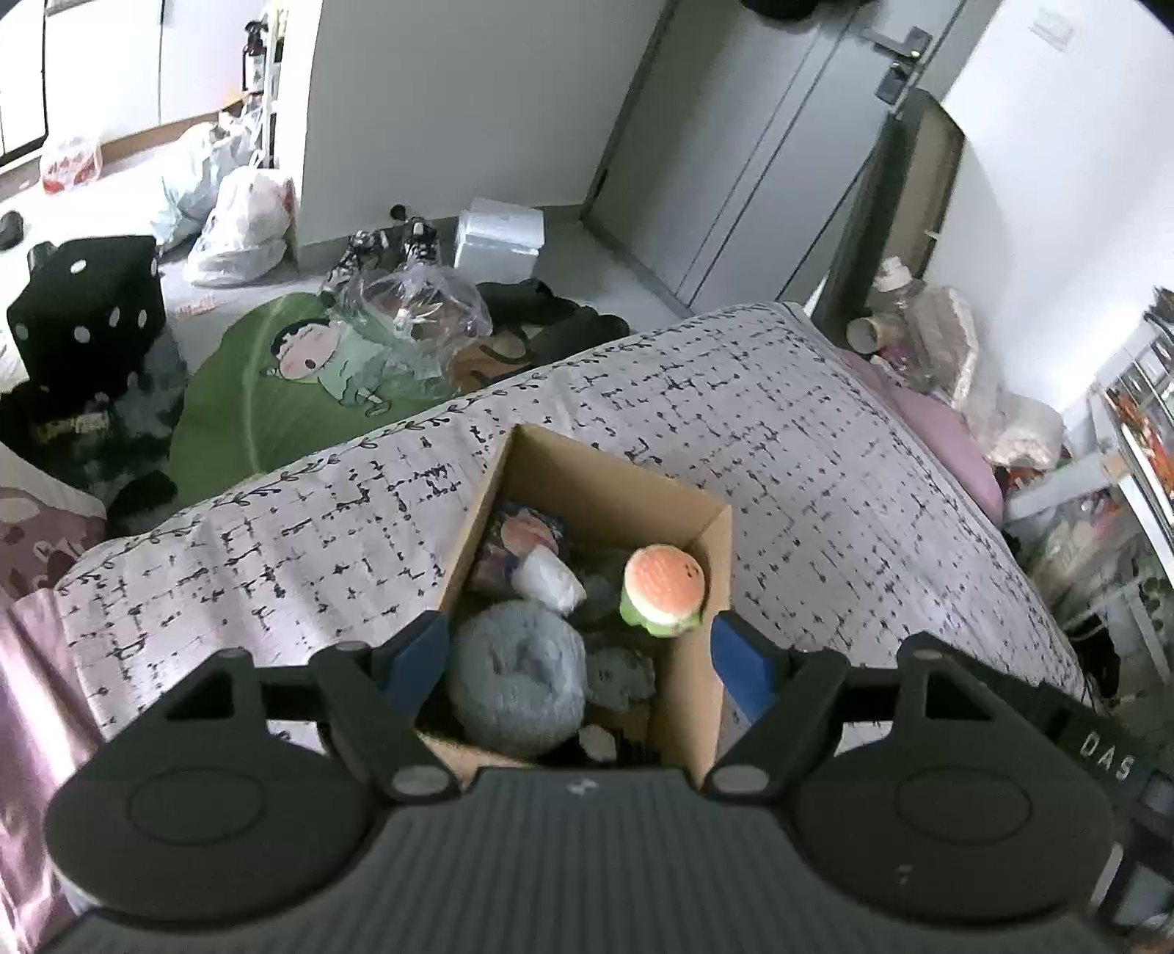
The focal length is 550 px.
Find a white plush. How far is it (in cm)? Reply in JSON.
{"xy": [549, 580], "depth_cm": 30.1}
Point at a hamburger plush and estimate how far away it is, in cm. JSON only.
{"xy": [662, 589], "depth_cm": 31.8}
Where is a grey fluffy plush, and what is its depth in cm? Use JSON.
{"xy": [516, 676], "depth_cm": 26.9}
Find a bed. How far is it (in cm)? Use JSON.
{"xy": [808, 456], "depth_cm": 53.9}
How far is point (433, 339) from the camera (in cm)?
104.2
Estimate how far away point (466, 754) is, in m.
0.21
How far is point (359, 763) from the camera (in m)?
0.06
